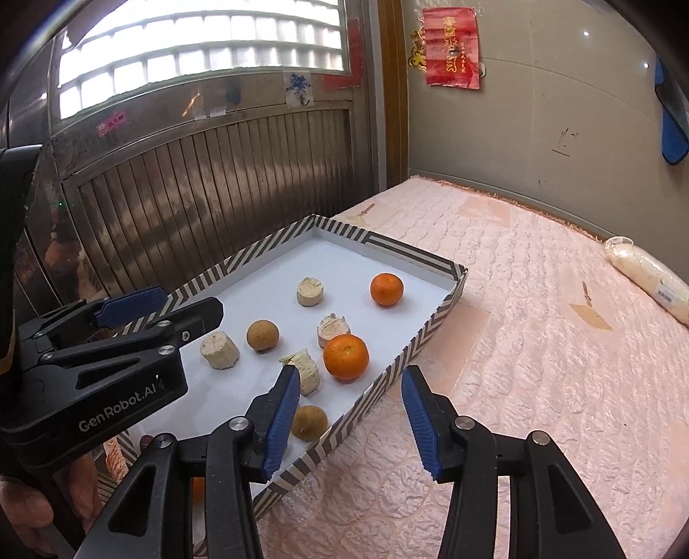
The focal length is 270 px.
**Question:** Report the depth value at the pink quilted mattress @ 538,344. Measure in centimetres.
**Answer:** 21.0 centimetres.

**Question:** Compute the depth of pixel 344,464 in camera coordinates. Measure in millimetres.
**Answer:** Estimated at 152 millimetres.

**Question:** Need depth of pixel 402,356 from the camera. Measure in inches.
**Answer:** Somewhere near 7.1 inches.

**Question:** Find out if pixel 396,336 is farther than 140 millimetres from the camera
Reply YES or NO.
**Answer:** YES

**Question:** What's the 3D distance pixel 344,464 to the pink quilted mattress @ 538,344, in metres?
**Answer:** approx 0.210 metres

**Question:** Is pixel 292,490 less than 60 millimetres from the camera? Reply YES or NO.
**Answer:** NO

